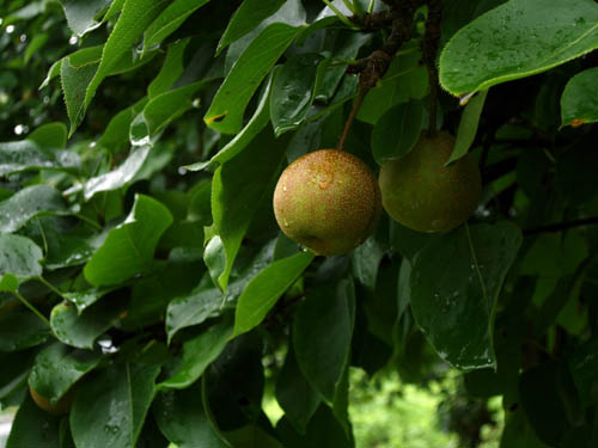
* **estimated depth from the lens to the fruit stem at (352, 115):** 62.4 cm
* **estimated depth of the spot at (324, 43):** 72.2 cm
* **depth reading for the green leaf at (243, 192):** 64.4 cm
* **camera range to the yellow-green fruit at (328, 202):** 59.3 cm
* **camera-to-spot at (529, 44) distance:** 50.0 cm
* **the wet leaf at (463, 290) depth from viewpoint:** 68.3 cm
